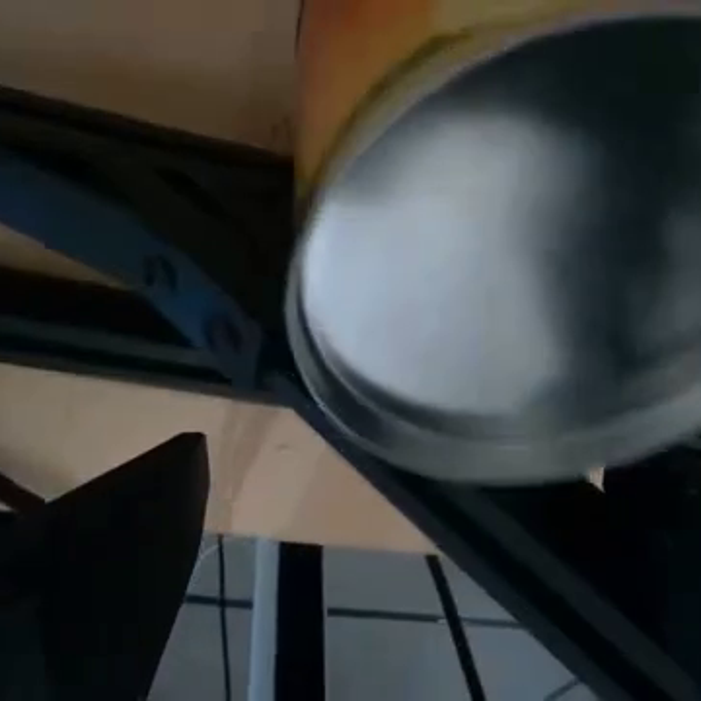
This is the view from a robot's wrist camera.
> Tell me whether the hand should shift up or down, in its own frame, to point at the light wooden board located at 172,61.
It's up.
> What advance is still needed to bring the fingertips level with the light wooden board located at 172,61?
Looks like 79 mm.
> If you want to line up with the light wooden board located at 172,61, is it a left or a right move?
Left, that's it.
